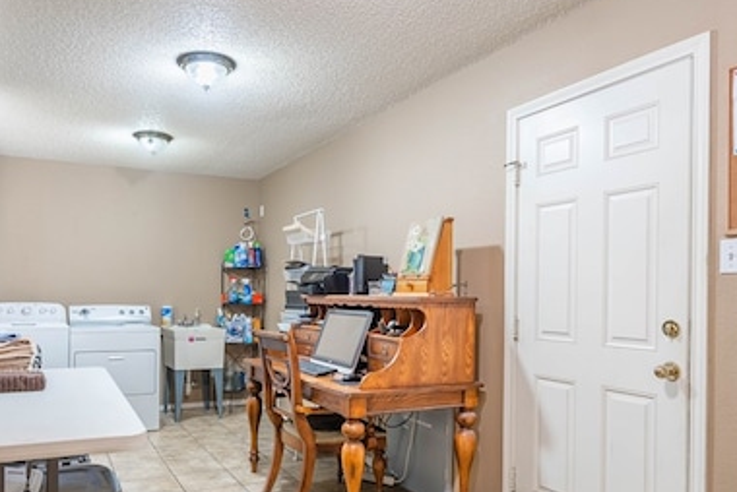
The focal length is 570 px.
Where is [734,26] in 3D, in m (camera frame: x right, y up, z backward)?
(1.13, 0.68, -2.00)

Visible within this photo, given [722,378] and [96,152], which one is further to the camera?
[96,152]

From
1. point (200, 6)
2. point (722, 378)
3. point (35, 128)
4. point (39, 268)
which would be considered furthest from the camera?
point (39, 268)

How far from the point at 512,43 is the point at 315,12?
0.95 m

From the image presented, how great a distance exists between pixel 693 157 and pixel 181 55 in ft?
7.40

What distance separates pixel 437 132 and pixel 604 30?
40.3 inches

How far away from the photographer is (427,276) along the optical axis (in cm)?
283

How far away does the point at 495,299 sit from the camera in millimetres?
2827

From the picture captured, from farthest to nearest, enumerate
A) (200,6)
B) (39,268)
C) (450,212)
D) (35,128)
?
1. (39,268)
2. (35,128)
3. (450,212)
4. (200,6)

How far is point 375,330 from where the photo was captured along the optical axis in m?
3.02

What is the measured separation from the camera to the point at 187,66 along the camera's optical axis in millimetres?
2948

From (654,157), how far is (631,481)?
1177mm

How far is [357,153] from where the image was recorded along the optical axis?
4.04 meters

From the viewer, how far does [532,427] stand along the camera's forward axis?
258 cm

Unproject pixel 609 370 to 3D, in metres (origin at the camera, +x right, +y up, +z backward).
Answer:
(0.91, -0.49, -2.29)

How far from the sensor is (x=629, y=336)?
2230 millimetres

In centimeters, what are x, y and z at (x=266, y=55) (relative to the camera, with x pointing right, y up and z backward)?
(-52, 95, -290)

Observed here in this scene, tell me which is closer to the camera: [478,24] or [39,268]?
[478,24]

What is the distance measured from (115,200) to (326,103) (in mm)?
2627

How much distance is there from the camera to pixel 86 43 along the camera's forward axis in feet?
8.78

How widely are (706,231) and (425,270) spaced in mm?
1189

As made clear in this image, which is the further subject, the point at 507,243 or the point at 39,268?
the point at 39,268

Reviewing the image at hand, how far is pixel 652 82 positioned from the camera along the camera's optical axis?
2218mm
